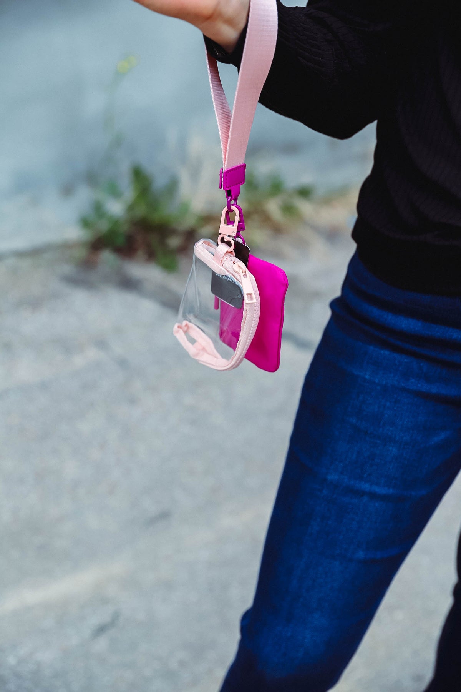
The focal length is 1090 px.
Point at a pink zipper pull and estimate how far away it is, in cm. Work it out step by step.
Pixel: (246, 283)
Opposite edges: (239, 261), (251, 302)
Apparent span = √((251 - 239)² + (302 - 261)²) = 43 px
Real span ≈ 3.7 cm
Distance from the camera = focal length × real span / apparent span = 1090 × 3.7 / 43 = 93.8 cm
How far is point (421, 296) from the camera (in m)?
0.945
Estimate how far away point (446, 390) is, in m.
0.951
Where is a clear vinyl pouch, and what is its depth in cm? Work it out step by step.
Pixel: (218, 306)
Opposite edges: (218, 244), (218, 369)
Apparent span = 369 - 244 = 125 px
Real span ≈ 11.5 cm
Distance from the camera = focal length × real span / apparent span = 1090 × 11.5 / 125 = 100.3 cm
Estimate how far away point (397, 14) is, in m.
0.935
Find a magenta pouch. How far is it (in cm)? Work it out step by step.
Pixel: (267, 317)
Opposite edges: (254, 364), (268, 263)
Apparent span = √((268 - 254)² + (364 - 263)²) = 102 px
Real span ≈ 9.1 cm
Distance from the camera = focal length × real span / apparent span = 1090 × 9.1 / 102 = 97.2 cm
